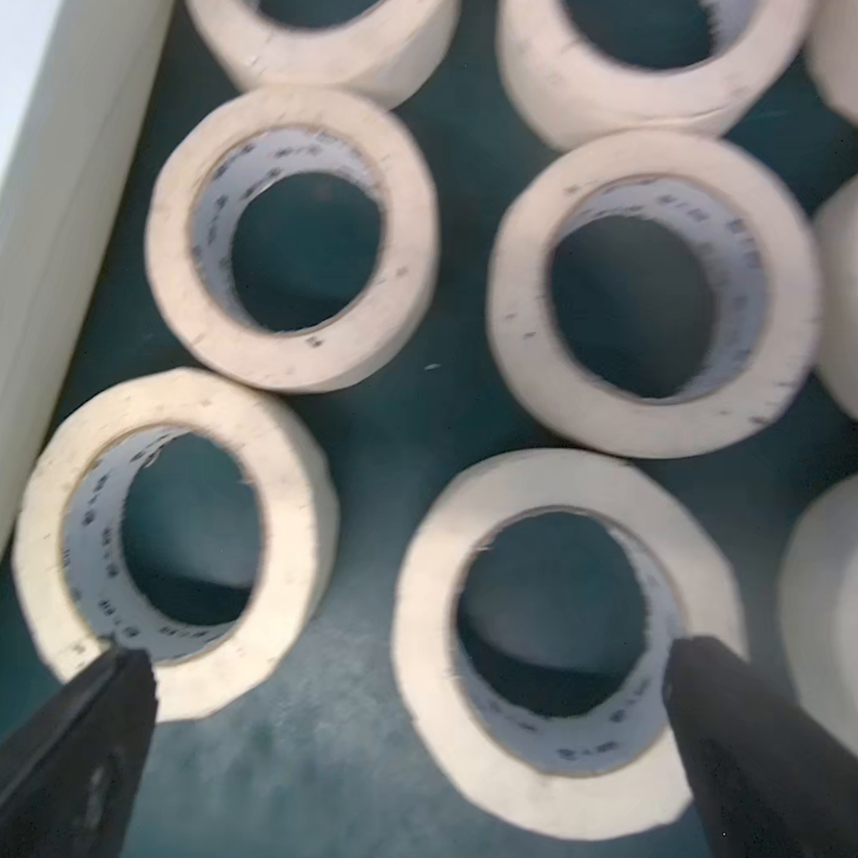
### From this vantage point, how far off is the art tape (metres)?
About 0.213 metres

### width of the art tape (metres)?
About 0.121 metres

